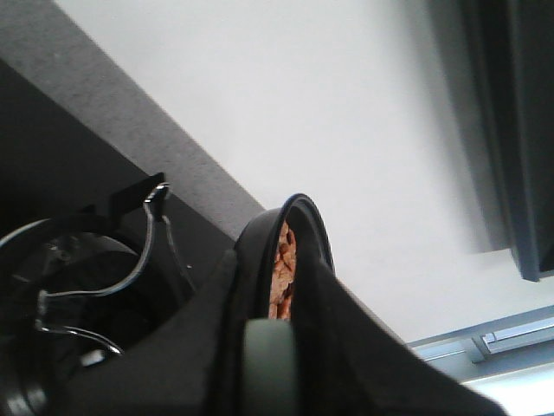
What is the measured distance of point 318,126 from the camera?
498 mm

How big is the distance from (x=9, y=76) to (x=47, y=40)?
6.4 cm

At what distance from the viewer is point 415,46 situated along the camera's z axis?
0.421m

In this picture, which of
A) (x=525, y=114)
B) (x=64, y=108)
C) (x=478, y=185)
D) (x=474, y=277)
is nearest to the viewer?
(x=64, y=108)

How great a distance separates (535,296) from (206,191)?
34.35 inches

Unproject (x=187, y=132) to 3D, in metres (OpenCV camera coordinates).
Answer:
(-0.105, -0.066, 0.493)

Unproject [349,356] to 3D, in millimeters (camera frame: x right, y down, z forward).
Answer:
(12, 28, 70)

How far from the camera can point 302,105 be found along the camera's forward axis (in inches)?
18.50

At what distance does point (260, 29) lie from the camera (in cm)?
39.4

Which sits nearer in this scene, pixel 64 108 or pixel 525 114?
pixel 64 108

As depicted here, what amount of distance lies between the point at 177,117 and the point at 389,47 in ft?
0.772

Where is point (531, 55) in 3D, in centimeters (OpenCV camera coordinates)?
(21.4, -11.2, 36.1)

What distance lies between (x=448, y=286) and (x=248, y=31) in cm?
72.6

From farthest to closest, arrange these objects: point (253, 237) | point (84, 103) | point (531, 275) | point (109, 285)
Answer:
point (531, 275) > point (84, 103) > point (109, 285) > point (253, 237)

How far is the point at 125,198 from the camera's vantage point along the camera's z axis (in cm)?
30.7

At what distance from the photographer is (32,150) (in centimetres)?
29.5

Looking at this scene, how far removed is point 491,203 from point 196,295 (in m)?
0.663

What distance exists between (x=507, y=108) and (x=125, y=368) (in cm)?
43.2

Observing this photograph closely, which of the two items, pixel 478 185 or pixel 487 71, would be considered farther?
pixel 478 185

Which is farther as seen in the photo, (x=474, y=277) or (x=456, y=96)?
(x=474, y=277)

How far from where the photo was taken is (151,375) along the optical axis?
0.203 feet

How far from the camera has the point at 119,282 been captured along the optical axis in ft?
0.877

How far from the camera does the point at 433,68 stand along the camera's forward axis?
44.5 cm
